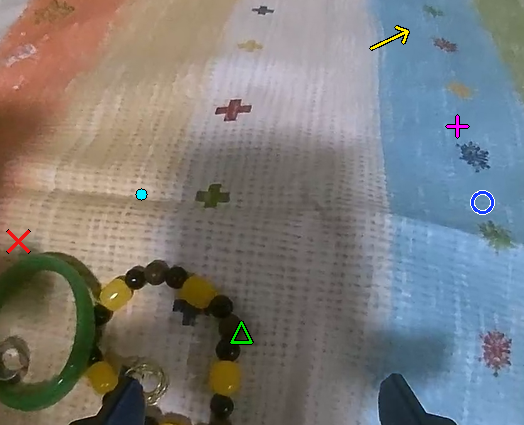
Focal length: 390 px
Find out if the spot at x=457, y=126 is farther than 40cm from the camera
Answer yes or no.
no
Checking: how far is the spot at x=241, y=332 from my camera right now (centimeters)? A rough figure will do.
15
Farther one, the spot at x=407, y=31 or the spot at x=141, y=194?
spot at x=407, y=31
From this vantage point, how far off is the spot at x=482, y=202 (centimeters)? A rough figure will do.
19
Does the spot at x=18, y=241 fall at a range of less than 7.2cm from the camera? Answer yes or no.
no
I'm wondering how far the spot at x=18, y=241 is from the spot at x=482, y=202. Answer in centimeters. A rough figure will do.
24
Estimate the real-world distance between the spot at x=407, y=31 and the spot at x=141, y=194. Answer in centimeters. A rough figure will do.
23
